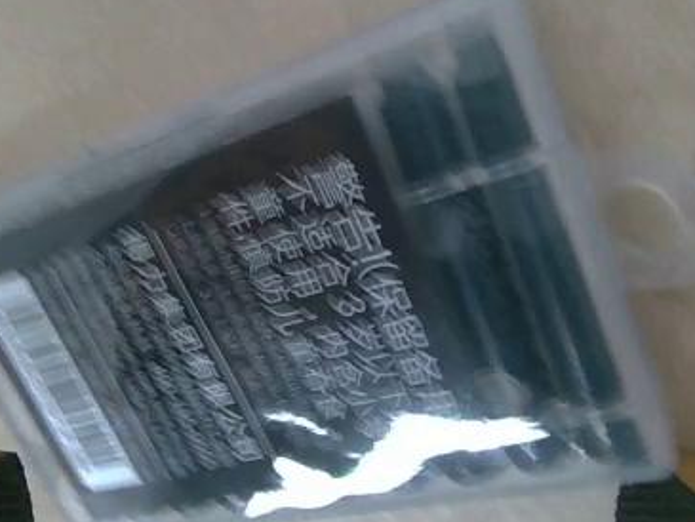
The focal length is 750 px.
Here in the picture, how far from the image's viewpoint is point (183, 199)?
85 millimetres

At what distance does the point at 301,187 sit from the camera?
3.13 inches

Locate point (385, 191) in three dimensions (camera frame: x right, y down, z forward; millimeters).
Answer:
(4, -7, 77)

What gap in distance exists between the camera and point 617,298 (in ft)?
0.264

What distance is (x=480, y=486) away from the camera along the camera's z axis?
0.301ft

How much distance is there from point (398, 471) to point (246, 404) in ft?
0.067

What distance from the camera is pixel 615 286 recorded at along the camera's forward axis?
8.0 cm

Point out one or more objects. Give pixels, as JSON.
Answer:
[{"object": "clear plastic packet", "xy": [303, 336]}]

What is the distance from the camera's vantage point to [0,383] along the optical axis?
0.107 meters

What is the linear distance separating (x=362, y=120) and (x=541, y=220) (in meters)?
0.021

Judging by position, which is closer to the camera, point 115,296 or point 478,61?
point 478,61

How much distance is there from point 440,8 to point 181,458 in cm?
6.6

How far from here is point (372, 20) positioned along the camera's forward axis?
0.081 metres

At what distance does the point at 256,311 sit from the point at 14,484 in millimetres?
38

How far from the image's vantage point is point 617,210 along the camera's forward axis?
0.081m

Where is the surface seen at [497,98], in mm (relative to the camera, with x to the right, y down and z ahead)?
(15, -16, 73)
